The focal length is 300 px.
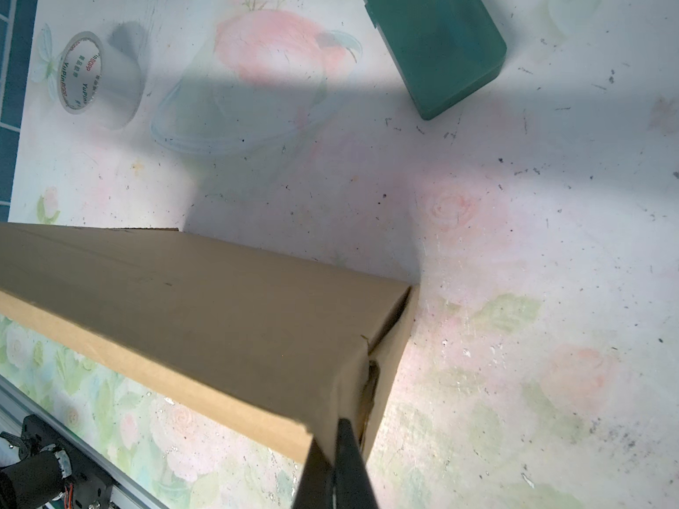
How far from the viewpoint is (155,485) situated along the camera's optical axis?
35.9 centimetres

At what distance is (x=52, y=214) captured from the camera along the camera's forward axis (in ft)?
1.454

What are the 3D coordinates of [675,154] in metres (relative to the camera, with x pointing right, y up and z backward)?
(0.230, 0.064, -0.214)

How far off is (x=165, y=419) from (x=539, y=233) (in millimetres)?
444

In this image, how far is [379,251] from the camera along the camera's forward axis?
10.89 inches

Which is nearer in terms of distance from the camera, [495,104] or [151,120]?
[495,104]

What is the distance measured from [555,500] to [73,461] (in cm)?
57.8

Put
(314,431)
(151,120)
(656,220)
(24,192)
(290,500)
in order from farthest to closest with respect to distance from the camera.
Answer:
(24,192)
(151,120)
(290,500)
(656,220)
(314,431)

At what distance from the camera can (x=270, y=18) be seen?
324mm

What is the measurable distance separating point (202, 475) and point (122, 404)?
150mm

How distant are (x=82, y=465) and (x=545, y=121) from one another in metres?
0.657

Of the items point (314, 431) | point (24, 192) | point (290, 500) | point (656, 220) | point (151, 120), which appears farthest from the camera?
point (24, 192)

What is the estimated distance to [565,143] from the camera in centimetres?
23.4

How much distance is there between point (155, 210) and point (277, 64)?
223 mm

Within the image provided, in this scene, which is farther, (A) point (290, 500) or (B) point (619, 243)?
(A) point (290, 500)

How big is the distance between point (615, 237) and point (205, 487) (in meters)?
0.460

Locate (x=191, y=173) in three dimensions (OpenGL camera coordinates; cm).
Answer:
(-17.8, 9.0, -35.3)

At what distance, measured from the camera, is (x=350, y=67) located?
29.2 centimetres

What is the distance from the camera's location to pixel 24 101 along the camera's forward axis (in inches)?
18.68

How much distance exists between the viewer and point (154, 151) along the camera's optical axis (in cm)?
37.5

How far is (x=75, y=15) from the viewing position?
434 mm

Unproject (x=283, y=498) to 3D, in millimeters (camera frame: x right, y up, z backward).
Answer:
(-59, -239, -300)
